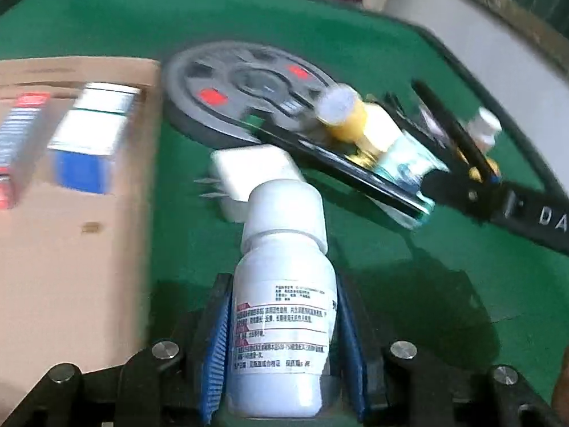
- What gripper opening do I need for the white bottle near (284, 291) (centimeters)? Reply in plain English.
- 3.1 centimeters or so.
